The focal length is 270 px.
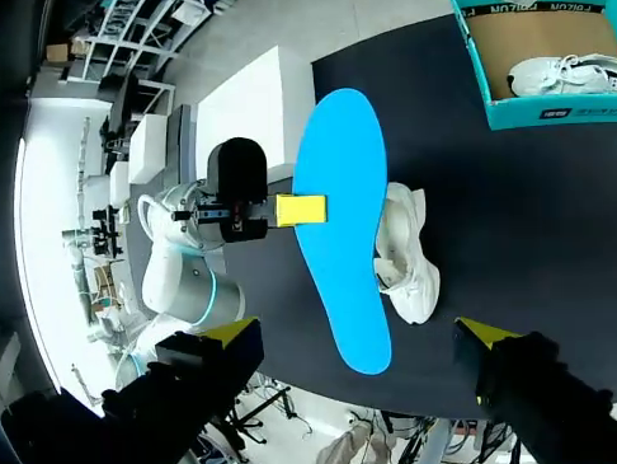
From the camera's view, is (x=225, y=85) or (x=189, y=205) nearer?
(x=189, y=205)

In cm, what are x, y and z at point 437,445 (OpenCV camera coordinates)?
(46.2, 87.7, 72.5)

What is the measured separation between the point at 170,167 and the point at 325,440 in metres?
2.395

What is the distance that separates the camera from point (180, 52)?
2939mm

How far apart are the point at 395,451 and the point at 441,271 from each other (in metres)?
1.777

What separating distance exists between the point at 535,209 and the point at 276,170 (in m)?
0.550

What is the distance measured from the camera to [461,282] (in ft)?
1.525

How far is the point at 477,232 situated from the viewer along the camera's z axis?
436mm

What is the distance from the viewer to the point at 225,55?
2.193 metres

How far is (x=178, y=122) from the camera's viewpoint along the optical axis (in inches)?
46.67

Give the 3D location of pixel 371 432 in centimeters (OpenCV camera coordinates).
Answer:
(33.3, 130.3, 133.3)

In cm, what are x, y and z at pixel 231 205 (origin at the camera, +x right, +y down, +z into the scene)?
(-7.8, -2.6, 26.0)

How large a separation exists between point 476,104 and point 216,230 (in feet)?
1.657

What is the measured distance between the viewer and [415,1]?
105.4 centimetres

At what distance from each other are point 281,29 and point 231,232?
2168mm

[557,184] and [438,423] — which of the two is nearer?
[557,184]

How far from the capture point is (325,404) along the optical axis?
1.769 metres

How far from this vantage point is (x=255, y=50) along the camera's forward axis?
190.4 centimetres

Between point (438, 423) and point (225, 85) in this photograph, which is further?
point (438, 423)

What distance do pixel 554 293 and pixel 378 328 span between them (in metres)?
0.425

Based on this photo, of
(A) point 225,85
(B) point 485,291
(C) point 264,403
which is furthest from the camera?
(C) point 264,403

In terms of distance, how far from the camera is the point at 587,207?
0.936 ft

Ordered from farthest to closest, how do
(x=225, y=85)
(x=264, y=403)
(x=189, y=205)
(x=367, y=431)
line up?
(x=264, y=403), (x=367, y=431), (x=225, y=85), (x=189, y=205)
